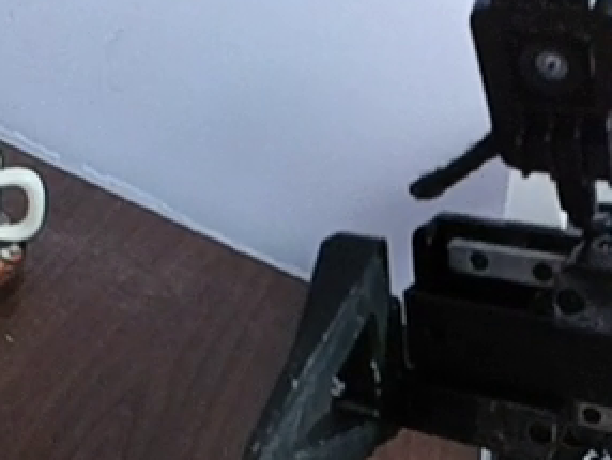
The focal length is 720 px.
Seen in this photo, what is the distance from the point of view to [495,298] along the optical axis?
0.678ft

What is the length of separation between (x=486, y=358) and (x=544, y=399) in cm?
2.1

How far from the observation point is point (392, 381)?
21.2cm

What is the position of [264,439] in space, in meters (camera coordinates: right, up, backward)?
(-0.010, -0.047, -0.159)

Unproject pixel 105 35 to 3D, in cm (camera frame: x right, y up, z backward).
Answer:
(-21.8, 20.8, -74.1)

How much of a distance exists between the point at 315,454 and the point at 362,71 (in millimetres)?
558

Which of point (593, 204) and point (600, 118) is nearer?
point (600, 118)

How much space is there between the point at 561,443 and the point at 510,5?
0.13 metres

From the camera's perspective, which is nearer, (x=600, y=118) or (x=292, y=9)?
(x=600, y=118)

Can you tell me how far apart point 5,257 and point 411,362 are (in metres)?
0.45

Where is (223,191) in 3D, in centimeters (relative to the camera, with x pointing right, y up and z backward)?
(-8.9, 4.2, -78.0)

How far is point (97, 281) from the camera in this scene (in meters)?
0.61

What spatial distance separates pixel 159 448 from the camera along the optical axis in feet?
1.58

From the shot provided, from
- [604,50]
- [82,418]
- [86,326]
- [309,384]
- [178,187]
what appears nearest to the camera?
[604,50]

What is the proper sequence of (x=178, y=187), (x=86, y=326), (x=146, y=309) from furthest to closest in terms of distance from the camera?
(x=178, y=187) > (x=146, y=309) > (x=86, y=326)

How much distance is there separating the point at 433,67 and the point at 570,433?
520 mm

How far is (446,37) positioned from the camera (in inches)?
25.85

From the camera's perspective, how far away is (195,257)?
2.269 feet

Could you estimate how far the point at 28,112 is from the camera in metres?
0.80

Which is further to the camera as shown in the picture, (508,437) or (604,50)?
(508,437)

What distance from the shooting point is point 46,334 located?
533mm

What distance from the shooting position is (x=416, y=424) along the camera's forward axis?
0.22m

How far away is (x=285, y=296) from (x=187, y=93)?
239 mm
